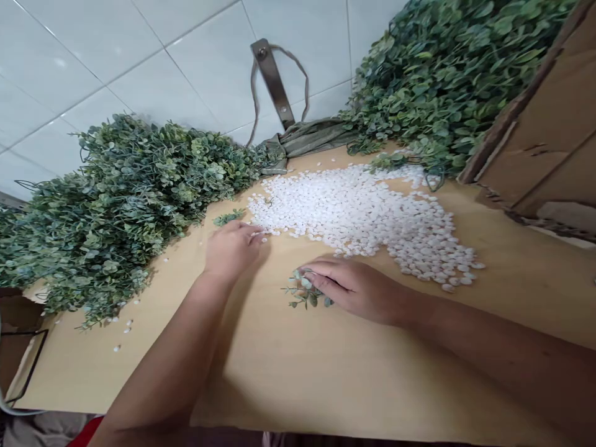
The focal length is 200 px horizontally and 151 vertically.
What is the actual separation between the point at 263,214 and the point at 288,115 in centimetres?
32.7

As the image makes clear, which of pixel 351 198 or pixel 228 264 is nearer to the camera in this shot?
pixel 228 264

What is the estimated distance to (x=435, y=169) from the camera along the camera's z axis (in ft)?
1.098

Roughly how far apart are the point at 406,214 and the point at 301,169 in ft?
0.831

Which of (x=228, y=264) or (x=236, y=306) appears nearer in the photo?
(x=228, y=264)

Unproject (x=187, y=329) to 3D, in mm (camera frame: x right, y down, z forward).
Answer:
(-117, 151, 187)

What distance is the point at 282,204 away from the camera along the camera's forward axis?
387 millimetres

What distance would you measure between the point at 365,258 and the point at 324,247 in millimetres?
56

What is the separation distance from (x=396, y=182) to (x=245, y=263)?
29.9 centimetres

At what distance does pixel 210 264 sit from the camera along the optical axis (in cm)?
23.9

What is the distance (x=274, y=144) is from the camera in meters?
0.466

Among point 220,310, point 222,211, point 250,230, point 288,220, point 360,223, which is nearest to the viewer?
point 220,310

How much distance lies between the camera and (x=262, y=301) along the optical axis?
0.874 ft

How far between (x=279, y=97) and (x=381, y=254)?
1.505 ft

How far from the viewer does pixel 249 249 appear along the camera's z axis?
0.877 feet

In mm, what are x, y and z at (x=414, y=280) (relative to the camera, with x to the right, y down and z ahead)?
(128, 87, 257)

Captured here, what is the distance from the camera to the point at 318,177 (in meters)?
0.414

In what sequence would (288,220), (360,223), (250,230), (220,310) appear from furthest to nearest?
(288,220) → (360,223) → (250,230) → (220,310)

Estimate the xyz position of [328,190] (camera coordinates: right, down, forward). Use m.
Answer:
(0.052, -0.080, 0.375)

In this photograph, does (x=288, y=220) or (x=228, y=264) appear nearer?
(x=228, y=264)

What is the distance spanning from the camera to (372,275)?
212mm

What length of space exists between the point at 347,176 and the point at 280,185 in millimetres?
135

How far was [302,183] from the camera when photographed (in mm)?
409
